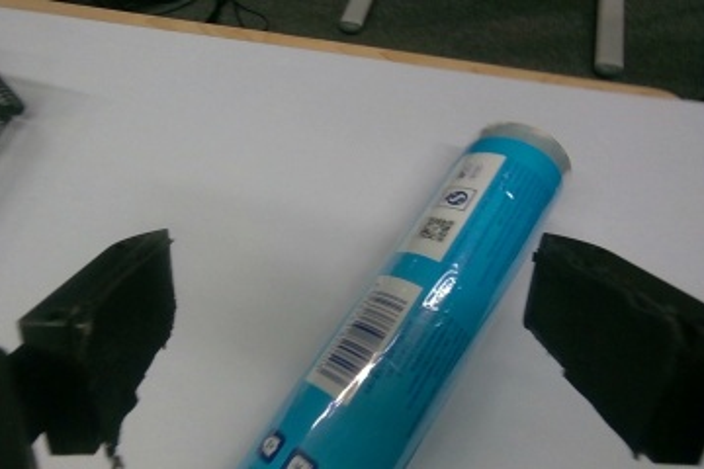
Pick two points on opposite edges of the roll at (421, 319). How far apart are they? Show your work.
Actual size: about 5.0 cm
Edge pixels: (373, 286), (467, 350)
Apparent size = sqrt((467 - 373)^2 + (350 - 286)^2) = 114 px
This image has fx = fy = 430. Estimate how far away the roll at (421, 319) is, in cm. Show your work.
Distance from the camera = focal length * actual size / apparent size = 430 * 5.0 / 114 = 18.9 cm
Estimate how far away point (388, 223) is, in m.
0.275
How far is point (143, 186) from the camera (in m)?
0.296
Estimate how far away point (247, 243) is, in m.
0.272
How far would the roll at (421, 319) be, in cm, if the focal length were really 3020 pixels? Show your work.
Distance from the camera = focal length * actual size / apparent size = 3020 * 5.0 / 114 = 132.5 cm
